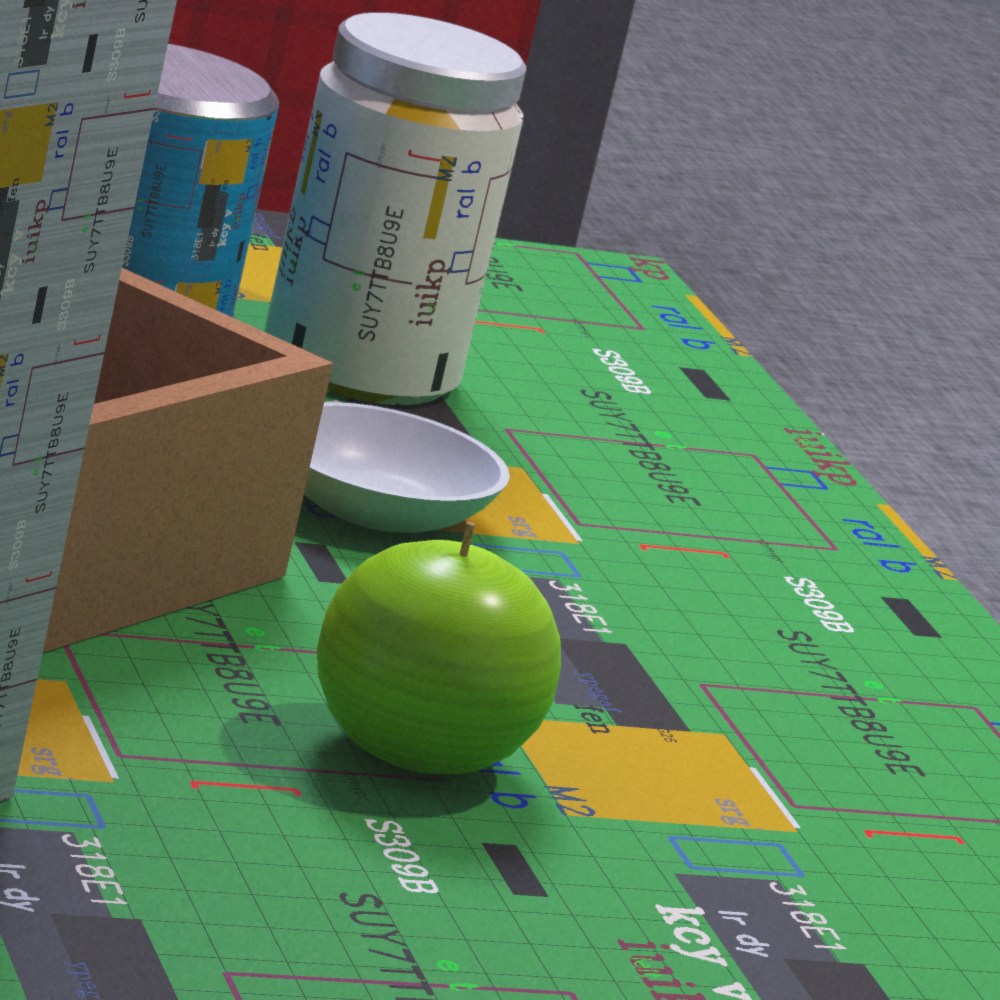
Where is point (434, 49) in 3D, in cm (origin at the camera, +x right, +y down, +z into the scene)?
(-2.4, -16.2, 162.5)

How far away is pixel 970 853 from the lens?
138.8 cm

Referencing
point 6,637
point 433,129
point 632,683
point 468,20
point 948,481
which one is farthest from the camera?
point 948,481

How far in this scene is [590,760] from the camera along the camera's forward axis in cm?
138.9

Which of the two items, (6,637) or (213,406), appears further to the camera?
(213,406)

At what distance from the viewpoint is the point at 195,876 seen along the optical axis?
1.252 m

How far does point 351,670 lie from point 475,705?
38 millimetres

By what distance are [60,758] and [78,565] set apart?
84 mm

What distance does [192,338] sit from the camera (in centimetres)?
146.2

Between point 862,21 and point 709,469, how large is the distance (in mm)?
4828

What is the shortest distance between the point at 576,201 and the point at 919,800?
258.0cm

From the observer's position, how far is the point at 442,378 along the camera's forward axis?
1653 mm

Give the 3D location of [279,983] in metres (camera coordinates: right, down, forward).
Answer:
(-0.059, 0.129, 1.204)

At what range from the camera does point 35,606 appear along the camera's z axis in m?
1.244

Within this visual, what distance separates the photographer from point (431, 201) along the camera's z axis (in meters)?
1.616

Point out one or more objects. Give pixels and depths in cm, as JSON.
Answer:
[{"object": "jar", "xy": [398, 205], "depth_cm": 161.6}]

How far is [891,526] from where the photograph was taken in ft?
5.414

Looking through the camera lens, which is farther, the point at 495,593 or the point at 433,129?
the point at 433,129
